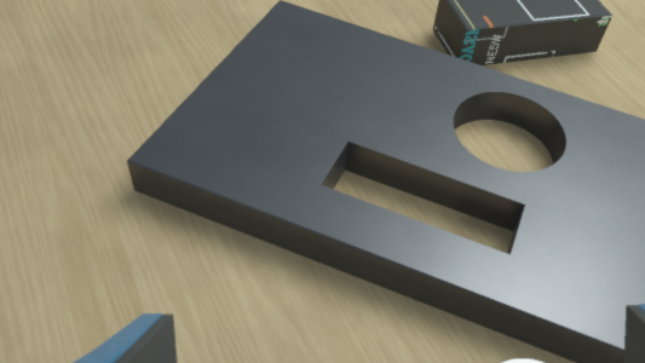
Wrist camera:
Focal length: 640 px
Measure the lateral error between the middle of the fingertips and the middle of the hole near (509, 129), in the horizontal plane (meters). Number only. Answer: 0.147
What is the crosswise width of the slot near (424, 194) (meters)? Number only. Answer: 0.026
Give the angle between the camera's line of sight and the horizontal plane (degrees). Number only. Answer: 48
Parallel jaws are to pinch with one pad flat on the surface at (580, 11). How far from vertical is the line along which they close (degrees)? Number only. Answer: 2
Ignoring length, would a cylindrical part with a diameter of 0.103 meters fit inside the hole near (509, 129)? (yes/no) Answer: No.
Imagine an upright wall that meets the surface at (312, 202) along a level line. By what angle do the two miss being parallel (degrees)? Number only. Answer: 90
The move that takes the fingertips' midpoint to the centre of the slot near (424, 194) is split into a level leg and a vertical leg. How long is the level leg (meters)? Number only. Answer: 0.097
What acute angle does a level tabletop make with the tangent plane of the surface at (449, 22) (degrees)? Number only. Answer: 90
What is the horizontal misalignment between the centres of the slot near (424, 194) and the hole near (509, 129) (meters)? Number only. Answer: 0.055
